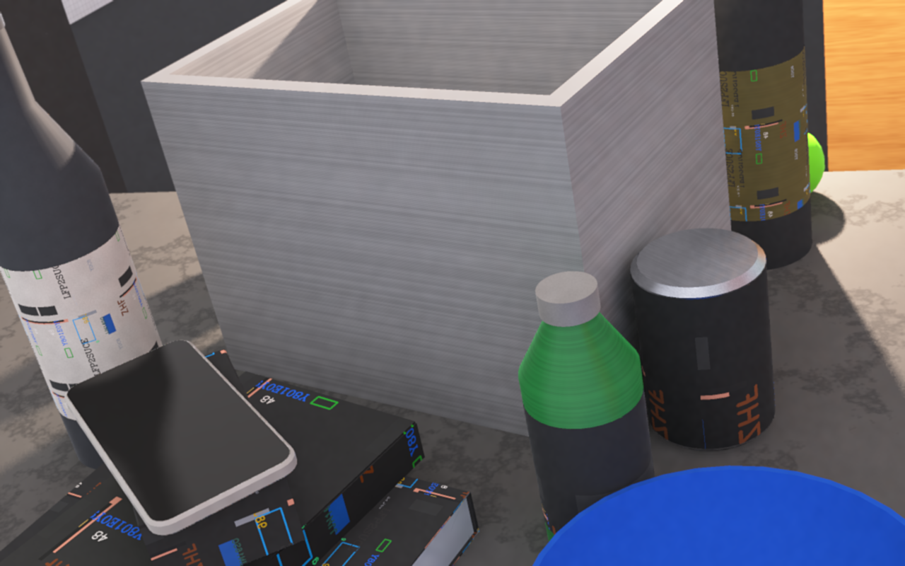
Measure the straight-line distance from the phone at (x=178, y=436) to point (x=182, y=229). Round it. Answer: around 51 cm
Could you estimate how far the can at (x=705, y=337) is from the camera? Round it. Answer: around 66 cm
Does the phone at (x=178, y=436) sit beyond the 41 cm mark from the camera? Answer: yes
